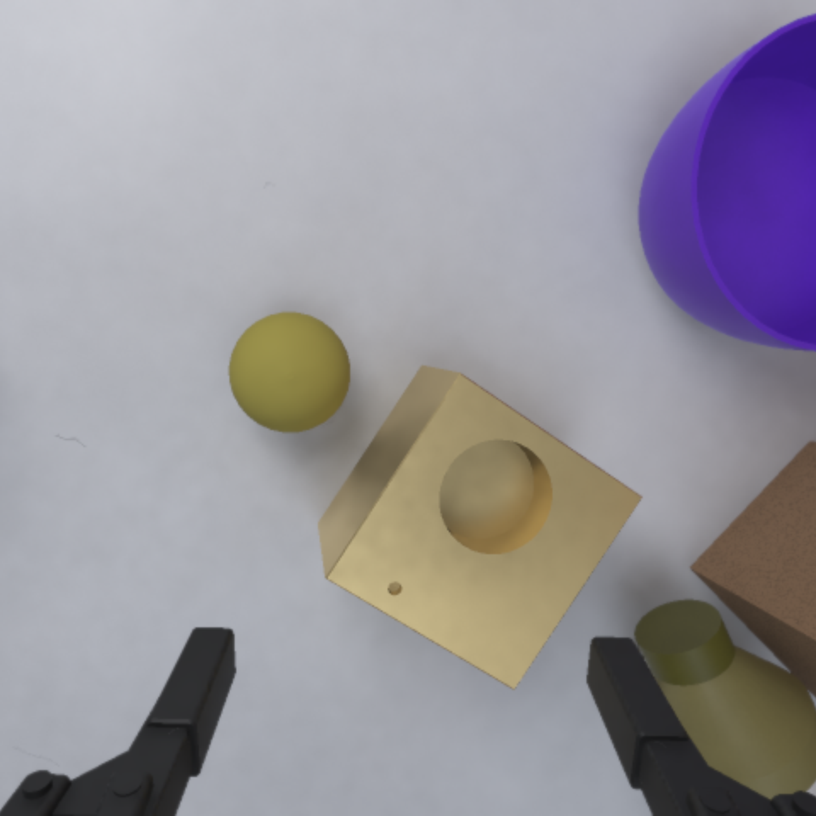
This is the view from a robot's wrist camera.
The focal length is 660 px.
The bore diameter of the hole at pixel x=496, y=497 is 34 mm.
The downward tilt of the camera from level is 78°.
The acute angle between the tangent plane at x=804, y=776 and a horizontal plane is 13°.
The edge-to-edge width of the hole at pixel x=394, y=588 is 4 mm.
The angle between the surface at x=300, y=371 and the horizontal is 9°.
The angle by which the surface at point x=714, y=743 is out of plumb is 44°.
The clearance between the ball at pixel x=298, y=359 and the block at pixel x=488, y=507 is 19 mm.
